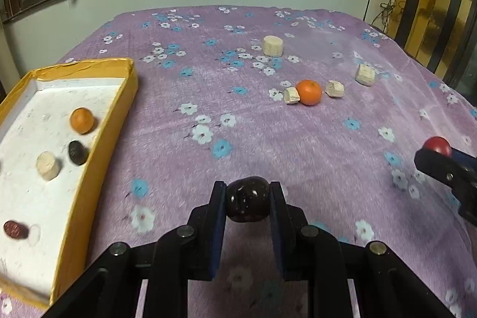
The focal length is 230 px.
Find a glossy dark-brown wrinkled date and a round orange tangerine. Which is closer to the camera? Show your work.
Glossy dark-brown wrinkled date: at (248, 199), depth ≈ 10.7 cm
Round orange tangerine: at (308, 92), depth ≈ 26.7 cm
Compare the depths: 10.7 < 26.7
Answer: glossy dark-brown wrinkled date
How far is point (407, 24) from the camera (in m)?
1.072
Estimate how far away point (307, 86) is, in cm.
26.9
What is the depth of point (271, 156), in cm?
22.0
